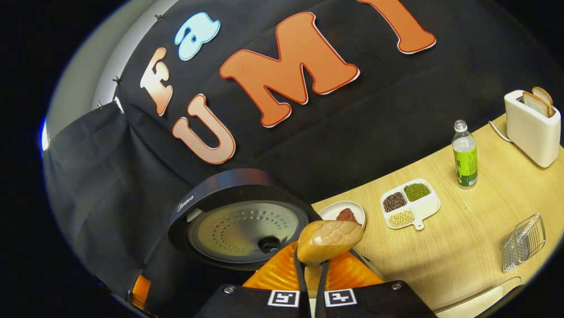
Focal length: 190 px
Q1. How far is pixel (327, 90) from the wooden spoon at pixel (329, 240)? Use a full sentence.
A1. Pixel (327, 90) and the wooden spoon at pixel (329, 240) are 52.2 cm apart.

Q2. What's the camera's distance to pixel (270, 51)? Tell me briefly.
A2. The depth at pixel (270, 51) is 48.1 cm.

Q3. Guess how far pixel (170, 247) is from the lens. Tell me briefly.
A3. Pixel (170, 247) has a depth from the camera of 67.8 cm.

